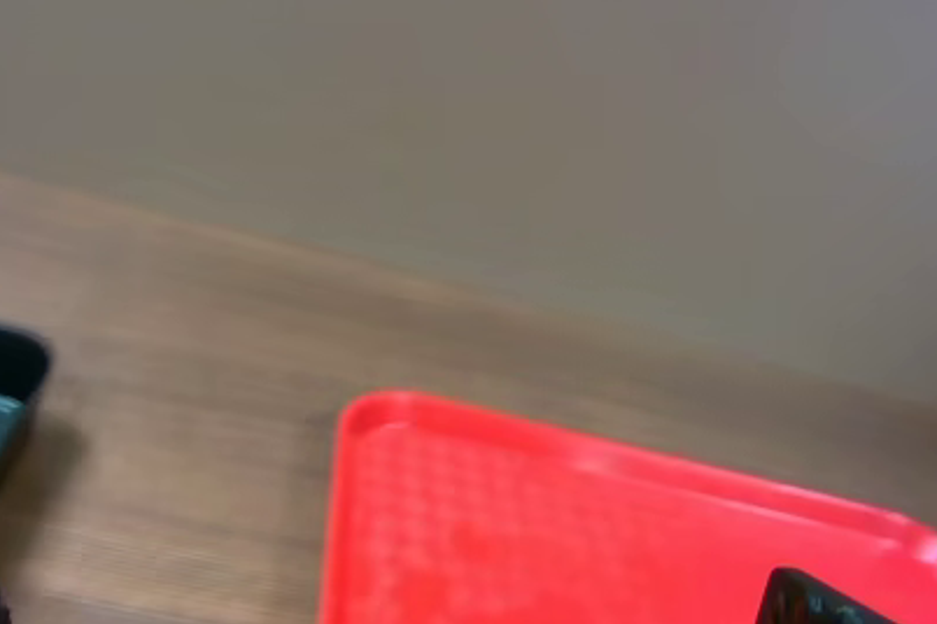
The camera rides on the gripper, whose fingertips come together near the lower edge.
How far forward, along the gripper's axis, is the red tray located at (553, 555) from the tips of the jaws? In m, please. Answer in a sentence.
Counting only the direction the gripper points, the red tray is ahead of the jaw tips by 0.222 metres.
Sideways, where's the red tray compared to the fingertips? In m, please. Answer in a sentence.
Taken left-right from the claw, the red tray is located 0.086 metres right.
